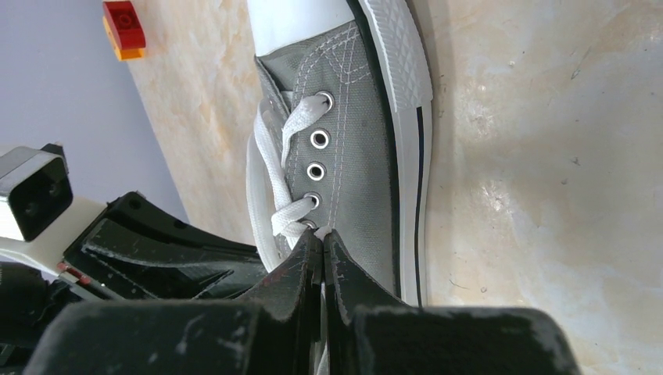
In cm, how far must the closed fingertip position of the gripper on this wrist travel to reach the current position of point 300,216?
2.1

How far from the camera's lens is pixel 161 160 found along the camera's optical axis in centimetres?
69.3

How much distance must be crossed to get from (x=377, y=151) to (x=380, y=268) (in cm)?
6.3

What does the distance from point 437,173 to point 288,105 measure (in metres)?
0.080

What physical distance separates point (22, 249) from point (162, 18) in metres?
0.306

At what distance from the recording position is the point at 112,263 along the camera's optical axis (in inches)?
8.32

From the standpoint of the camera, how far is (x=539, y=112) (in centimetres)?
11.9

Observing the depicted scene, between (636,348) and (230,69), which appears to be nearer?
(636,348)

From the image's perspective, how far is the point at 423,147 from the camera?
5.95 inches

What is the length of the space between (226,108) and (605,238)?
12.29 inches

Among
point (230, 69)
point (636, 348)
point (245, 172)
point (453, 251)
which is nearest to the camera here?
point (636, 348)

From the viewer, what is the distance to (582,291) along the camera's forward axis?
0.425 ft

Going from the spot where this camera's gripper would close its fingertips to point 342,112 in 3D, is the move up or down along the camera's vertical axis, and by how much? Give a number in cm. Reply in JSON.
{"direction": "up", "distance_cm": 5.3}

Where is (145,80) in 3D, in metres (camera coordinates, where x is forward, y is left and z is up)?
(0.559, 0.311, 0.183)

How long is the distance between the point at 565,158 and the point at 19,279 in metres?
0.327

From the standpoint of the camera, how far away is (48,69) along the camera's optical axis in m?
0.591

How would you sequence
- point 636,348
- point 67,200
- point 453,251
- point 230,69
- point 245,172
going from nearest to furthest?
point 636,348 < point 453,251 < point 67,200 < point 230,69 < point 245,172

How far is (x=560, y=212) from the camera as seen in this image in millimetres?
126

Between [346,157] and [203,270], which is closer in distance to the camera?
[346,157]

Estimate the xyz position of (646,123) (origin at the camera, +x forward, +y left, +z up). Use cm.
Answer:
(9.8, -9.3, 2.0)

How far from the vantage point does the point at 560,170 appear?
0.121 meters

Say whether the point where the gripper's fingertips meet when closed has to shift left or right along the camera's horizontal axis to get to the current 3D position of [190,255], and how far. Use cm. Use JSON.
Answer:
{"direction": "left", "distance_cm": 9.0}

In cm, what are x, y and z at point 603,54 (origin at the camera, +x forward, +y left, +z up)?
(10.0, -8.2, 4.1)

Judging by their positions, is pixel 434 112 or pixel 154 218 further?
pixel 154 218

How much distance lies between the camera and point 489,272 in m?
0.160

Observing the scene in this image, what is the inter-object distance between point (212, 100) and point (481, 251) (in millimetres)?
306

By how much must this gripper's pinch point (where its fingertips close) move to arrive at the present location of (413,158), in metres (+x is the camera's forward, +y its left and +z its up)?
(0.002, -0.041, 0.035)
